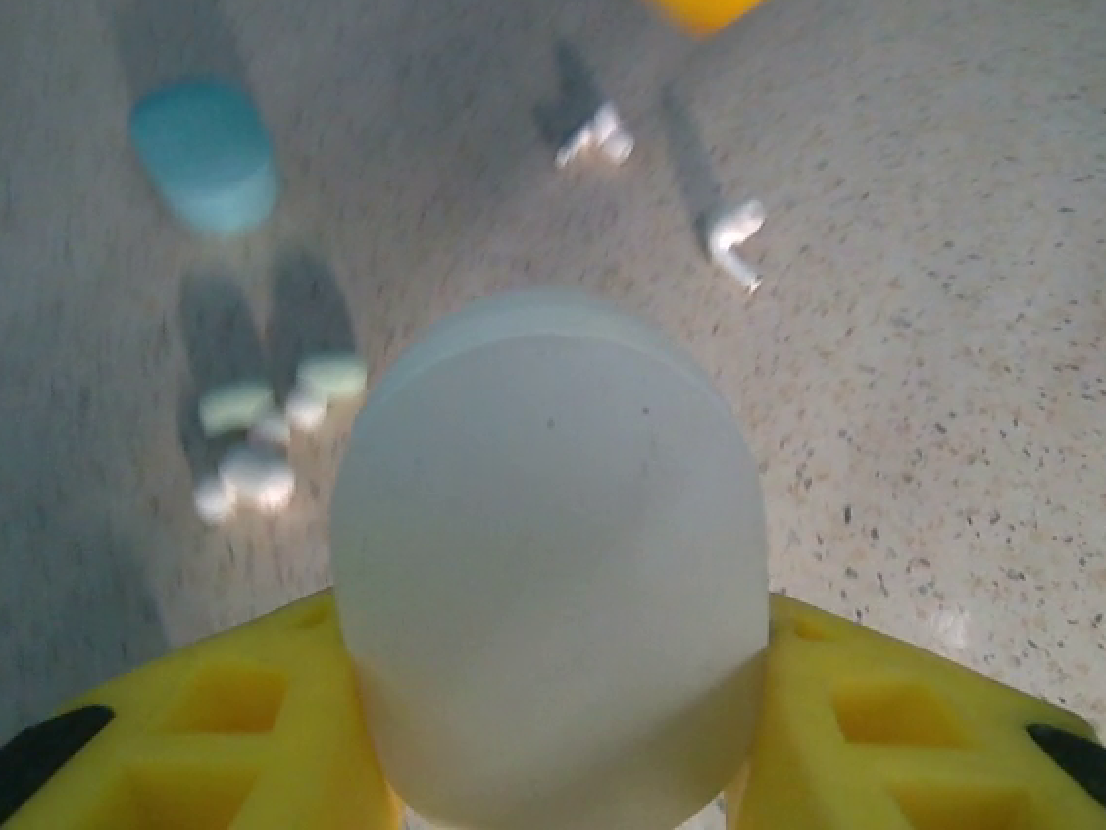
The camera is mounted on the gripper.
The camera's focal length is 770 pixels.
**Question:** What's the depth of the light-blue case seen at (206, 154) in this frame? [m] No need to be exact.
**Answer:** ~0.25 m

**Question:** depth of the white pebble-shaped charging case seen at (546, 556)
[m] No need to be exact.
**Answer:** ~0.06 m

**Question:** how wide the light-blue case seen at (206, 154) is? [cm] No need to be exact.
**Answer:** ~4 cm

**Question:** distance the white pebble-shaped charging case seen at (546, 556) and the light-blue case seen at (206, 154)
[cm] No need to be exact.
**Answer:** ~23 cm

